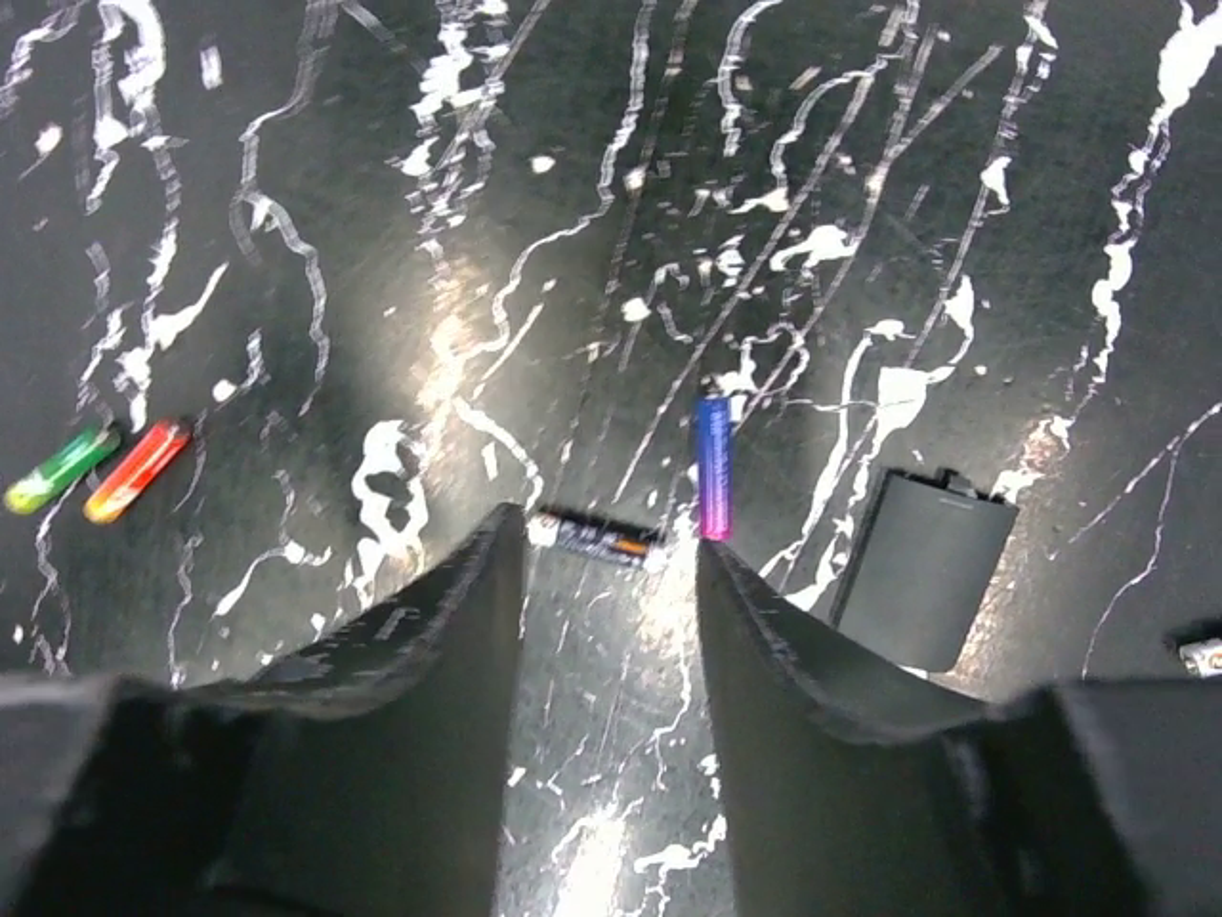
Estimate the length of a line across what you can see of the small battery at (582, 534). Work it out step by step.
Physical size: about 4.2 cm
Edge pixels: (530, 523), (662, 553)
Size in pixels = sqrt((662 - 530)^2 + (553 - 523)^2) = 135 px
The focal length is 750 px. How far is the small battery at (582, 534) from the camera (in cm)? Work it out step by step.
Depth = focal length * physical size / size in pixels = 750 * 4.2 / 135 = 23.3 cm
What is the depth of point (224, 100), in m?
0.218
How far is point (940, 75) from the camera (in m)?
0.194
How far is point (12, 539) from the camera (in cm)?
26.5
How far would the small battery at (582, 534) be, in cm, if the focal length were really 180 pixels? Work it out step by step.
Depth = focal length * physical size / size in pixels = 180 * 4.2 / 135 = 5.6 cm
